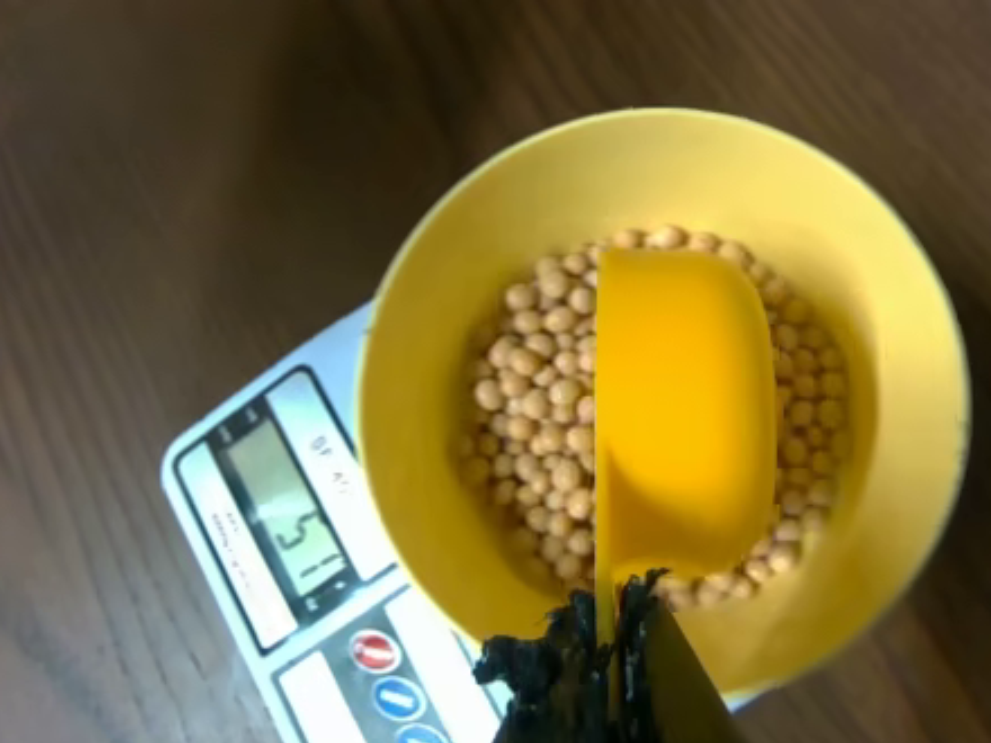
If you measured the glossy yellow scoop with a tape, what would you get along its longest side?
2.2 in
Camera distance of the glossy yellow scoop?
4.5 in
